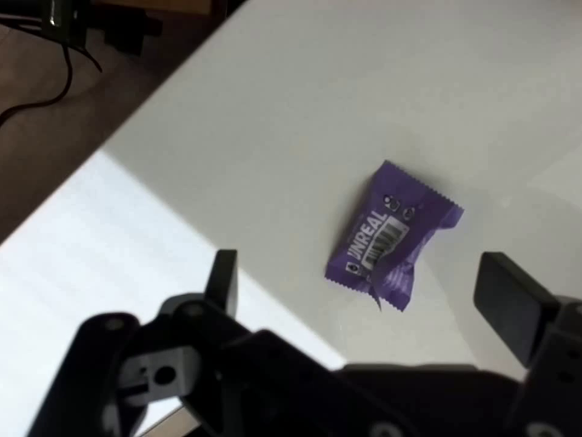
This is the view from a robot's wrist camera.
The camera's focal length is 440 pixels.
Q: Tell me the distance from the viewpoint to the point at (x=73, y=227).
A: 249 millimeters
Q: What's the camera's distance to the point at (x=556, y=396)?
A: 79 millimeters
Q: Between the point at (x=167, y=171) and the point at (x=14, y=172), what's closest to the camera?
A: the point at (x=167, y=171)
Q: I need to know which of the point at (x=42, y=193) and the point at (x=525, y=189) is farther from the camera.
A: the point at (x=42, y=193)
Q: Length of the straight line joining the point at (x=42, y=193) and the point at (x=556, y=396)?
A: 1297 millimeters
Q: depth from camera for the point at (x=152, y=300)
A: 265 millimeters
